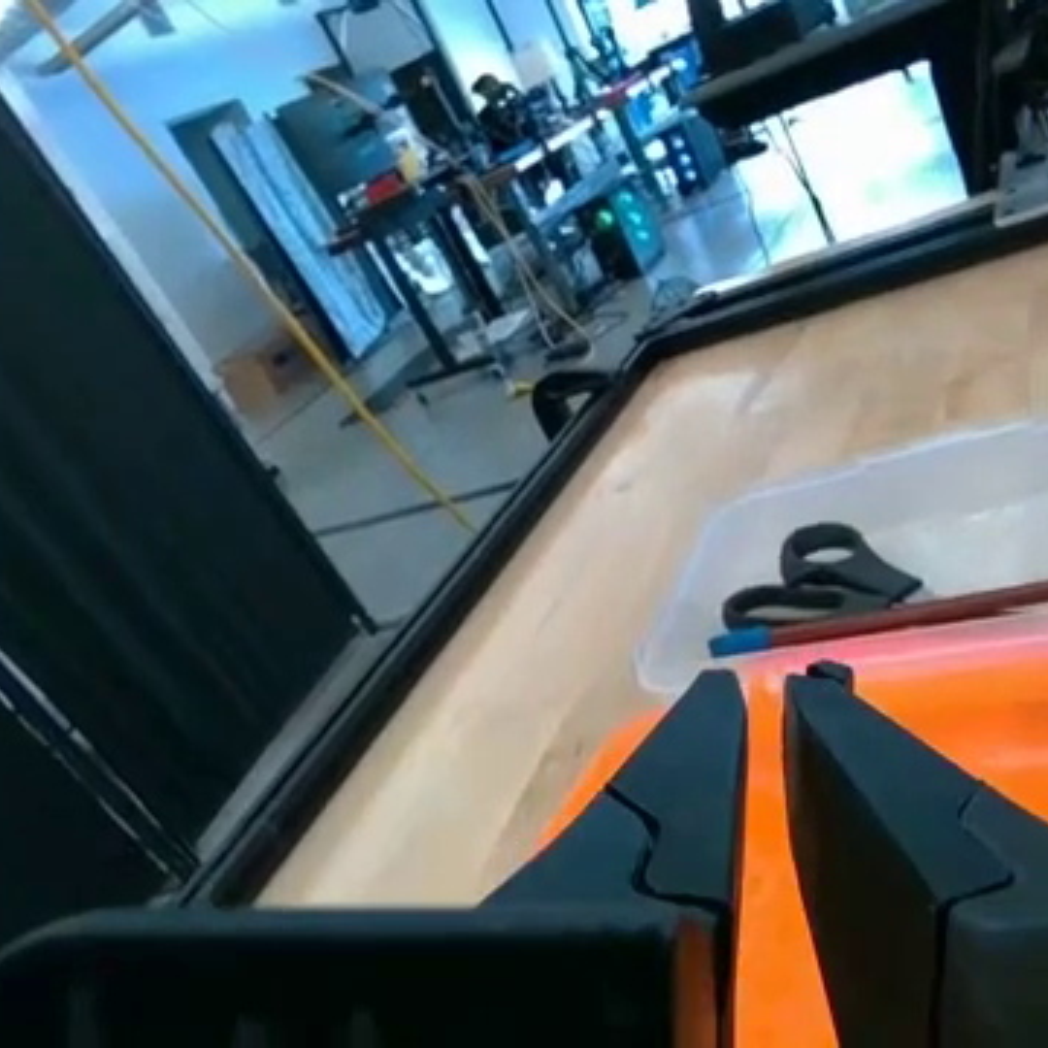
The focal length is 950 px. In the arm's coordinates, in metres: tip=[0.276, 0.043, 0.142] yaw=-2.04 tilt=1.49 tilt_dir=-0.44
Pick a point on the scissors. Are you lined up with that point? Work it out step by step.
Scissors: pixel (839, 577)
Going straight down, the gripper lands: below the image
Gap right in the image ≈ 0.014 m
Gap up in the image ≈ 0.245 m
Image right, in the arm's axes = (cos(yaw), sin(yaw)) = (cos(-2.04), sin(-2.04)) = (-0.452, -0.892)
Image up, in the arm's axes = (-sin(yaw), cos(yaw)) = (0.892, -0.452)
Move = gap right * image right + gap up * image up = 0.014 * (-0.452, -0.892) + 0.245 * (0.892, -0.452) = (0.212, -0.123) m
Goal = tip + move = (0.276, 0.043) + (0.212, -0.123) = (0.488, -0.080) m
Length of the move = sqrt(0.212^2 + (-0.123)^2) = 0.245 m
Lined up (within 0.02 m)? 0.245 >= 0.02, so no
